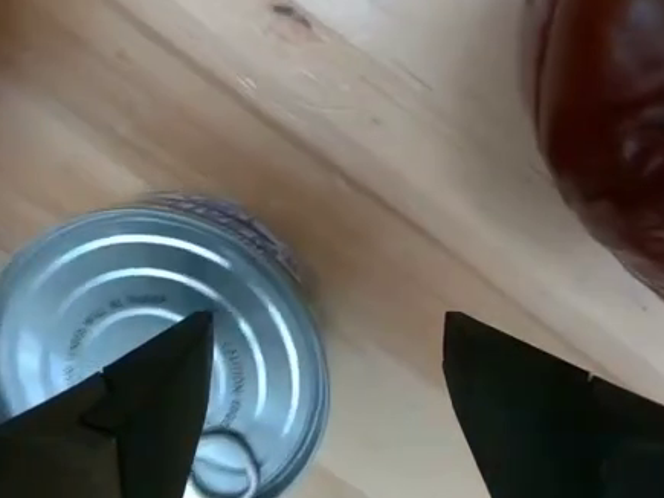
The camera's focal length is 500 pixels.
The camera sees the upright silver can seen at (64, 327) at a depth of 11.0 cm.
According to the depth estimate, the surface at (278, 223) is 13.5 cm from the camera.
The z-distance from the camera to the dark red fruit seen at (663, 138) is 7.6 cm.
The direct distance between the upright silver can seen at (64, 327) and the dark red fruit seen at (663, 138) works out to 12.1 cm.
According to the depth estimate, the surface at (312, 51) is 12.4 cm from the camera.
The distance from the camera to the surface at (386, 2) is 12.1 cm.
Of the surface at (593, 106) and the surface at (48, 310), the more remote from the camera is the surface at (48, 310).
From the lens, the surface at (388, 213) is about 13.5 cm away.
